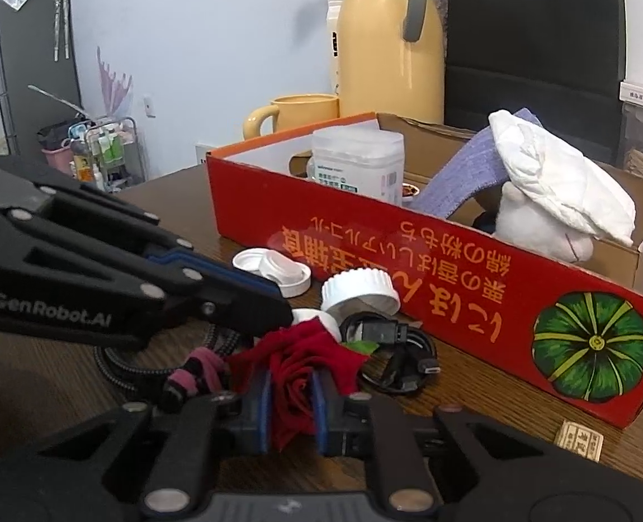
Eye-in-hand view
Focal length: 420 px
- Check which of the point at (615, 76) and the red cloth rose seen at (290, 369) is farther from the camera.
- The point at (615, 76) is further away.
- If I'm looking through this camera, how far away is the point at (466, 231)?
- Around 17.9 centimeters.
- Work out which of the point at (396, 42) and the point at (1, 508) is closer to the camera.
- That's the point at (1, 508).
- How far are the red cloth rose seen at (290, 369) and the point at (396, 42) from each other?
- About 43.0 centimeters apart.
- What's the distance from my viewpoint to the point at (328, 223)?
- Around 24.2 centimeters.
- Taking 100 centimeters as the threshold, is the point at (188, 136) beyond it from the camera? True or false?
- True.
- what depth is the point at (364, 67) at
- Estimated at 46.9 centimeters.
